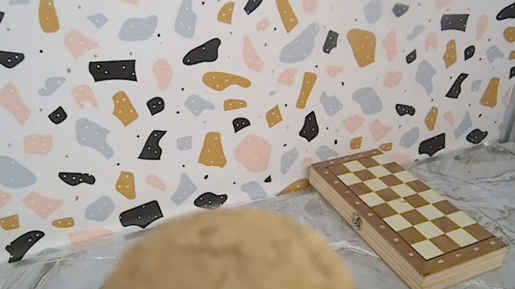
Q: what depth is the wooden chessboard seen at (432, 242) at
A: Around 51.2 centimeters.
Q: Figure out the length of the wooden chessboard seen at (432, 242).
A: Roughly 24.0 centimeters.
